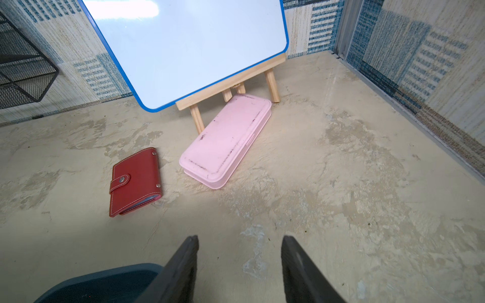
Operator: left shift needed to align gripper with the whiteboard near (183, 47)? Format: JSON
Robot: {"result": true}
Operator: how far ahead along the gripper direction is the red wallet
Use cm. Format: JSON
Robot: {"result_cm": 17.4}
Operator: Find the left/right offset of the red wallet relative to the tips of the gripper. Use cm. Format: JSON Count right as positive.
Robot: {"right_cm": -18.0}
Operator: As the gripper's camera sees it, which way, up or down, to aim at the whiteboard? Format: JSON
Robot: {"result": "up"}
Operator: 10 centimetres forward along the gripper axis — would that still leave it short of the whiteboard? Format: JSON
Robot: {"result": true}
